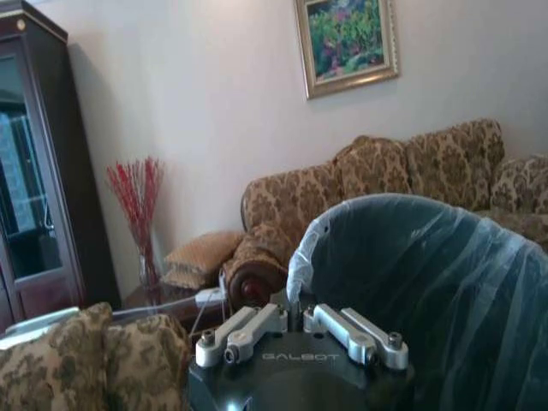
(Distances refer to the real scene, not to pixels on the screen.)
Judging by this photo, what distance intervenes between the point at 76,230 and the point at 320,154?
1.869 meters

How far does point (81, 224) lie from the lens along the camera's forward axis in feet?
6.508

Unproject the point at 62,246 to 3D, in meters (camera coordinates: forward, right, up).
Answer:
(1.858, -1.455, -0.193)

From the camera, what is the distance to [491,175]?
209.1cm

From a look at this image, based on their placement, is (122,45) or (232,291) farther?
(122,45)

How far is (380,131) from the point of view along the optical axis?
2388 mm

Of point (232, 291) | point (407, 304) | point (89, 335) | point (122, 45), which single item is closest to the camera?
point (407, 304)

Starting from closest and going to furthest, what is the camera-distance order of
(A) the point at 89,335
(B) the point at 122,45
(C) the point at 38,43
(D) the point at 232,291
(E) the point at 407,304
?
(E) the point at 407,304 → (A) the point at 89,335 → (D) the point at 232,291 → (C) the point at 38,43 → (B) the point at 122,45

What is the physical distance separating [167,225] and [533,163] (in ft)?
8.718

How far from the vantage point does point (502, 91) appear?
2.435 metres

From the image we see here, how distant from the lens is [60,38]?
2066mm

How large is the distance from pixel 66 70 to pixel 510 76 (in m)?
3.657

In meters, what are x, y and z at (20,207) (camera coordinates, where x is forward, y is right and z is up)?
(1.860, -1.733, 0.001)

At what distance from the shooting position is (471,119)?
2429mm

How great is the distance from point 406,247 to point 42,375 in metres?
1.007

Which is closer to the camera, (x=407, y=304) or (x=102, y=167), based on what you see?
(x=407, y=304)

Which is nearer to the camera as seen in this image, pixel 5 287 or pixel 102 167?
pixel 5 287

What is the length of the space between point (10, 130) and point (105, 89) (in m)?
0.640

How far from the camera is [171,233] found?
2312 mm

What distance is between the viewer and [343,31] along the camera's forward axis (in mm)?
2303

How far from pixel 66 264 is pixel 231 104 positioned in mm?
1465

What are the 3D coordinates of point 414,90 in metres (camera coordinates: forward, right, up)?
(2.388, 1.176, 0.760)

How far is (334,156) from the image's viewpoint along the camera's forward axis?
2.368 m
